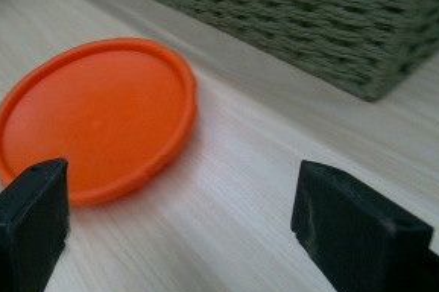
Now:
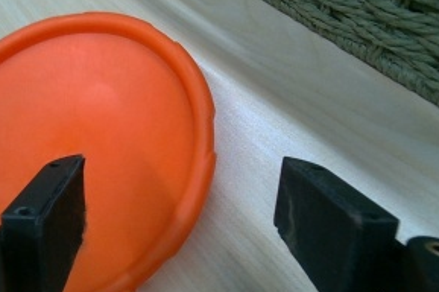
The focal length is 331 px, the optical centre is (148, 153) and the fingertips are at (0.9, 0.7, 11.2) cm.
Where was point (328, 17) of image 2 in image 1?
[266, 38]
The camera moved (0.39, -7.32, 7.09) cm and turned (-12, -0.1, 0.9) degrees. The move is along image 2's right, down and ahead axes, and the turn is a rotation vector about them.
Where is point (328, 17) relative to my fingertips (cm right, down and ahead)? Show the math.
In image 1: (266, 38)
Lens distortion: small
Corrected for the turn = (266, 38) rotated by (12, 0.1, -0.9) degrees = (276, -49)
Disparity in y = -49 - 17 = -66 px
Pixels from centre = -49 - 153 = -202 px
Depth = (focal length * move down - pixels from centre * move ahead) / disparity = (331 * (-7.32) - (-202) * 7.09) / (-66) = (-2422.92 - (-1432.18)) / (-66) = -990.74 / (-66) = 15.0 cm
Right of the camera = (x - centre x) * depth / focal length = (328 - 148) * 15.0 / 331 = 8.2 cm
Down from the camera = (y - centre y) * depth / focal length = (17 - 153) * 15.0 / 331 = -6.2 cm
Offset = (right, down, depth) - fingertips = (8.2, -6.2, 15.0) - (0.9, 0.7, 11.2) = (7.3, -6.9, 3.8) cm
Between the fingers? no
